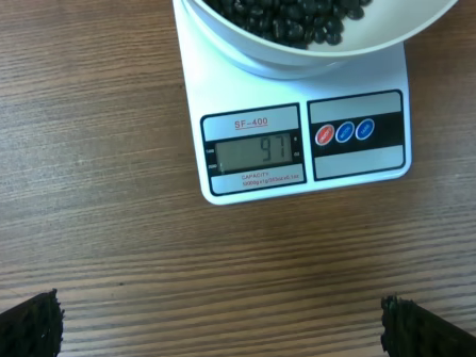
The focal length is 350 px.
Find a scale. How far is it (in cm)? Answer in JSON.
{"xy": [306, 134], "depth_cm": 23.8}
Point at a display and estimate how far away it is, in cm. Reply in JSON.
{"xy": [256, 152], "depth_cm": 23.8}
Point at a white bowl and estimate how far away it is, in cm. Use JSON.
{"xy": [395, 19], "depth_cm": 18.8}
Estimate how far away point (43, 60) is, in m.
0.245
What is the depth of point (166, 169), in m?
0.254
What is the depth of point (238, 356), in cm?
26.5
